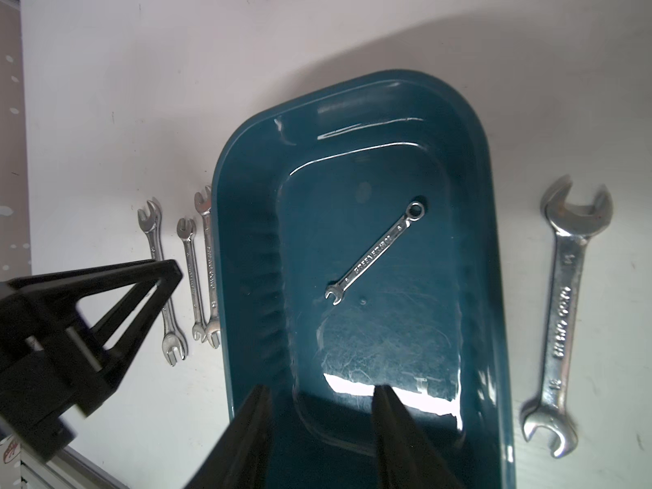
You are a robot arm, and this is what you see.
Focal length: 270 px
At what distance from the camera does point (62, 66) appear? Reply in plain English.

36.6 centimetres or so.

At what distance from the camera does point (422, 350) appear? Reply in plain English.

19.4 centimetres or so.

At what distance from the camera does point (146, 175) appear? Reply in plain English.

30.5 centimetres or so.

